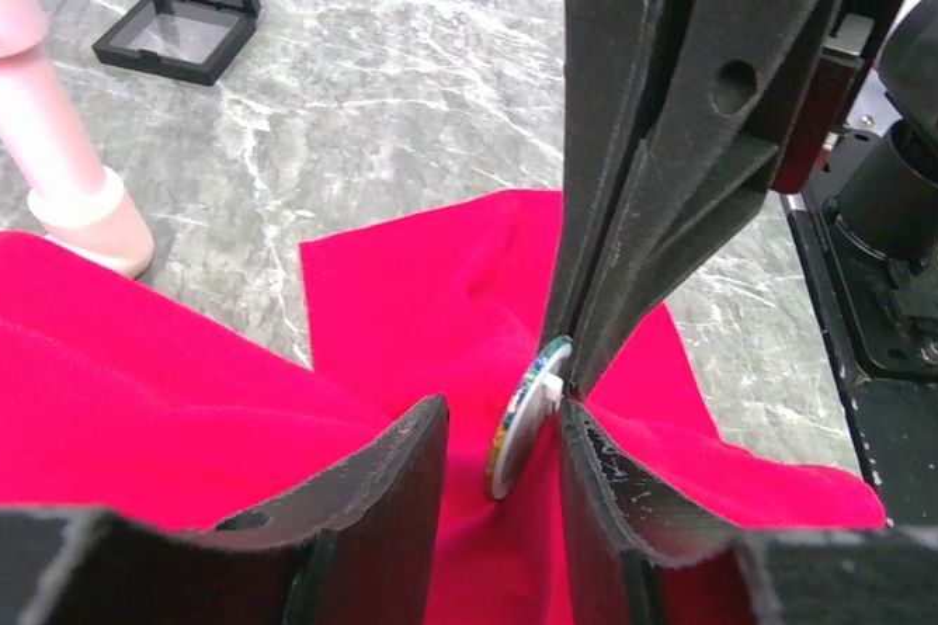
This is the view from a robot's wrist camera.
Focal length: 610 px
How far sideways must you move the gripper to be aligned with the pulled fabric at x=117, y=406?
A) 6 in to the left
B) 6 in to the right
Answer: A
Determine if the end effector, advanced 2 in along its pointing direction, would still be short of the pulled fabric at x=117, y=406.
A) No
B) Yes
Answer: A
